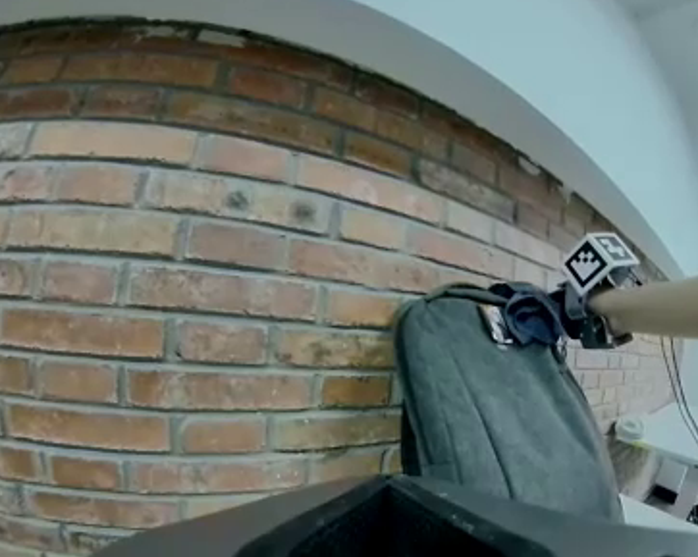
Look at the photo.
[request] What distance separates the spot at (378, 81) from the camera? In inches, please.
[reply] 17.5 inches
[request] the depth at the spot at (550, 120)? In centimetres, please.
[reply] 39.3 centimetres
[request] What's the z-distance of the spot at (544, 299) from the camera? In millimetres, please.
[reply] 399 millimetres
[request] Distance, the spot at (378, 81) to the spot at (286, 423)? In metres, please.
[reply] 0.535 metres
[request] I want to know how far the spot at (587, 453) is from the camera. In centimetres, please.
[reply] 21.6 centimetres
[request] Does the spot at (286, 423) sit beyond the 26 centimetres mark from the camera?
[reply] Yes
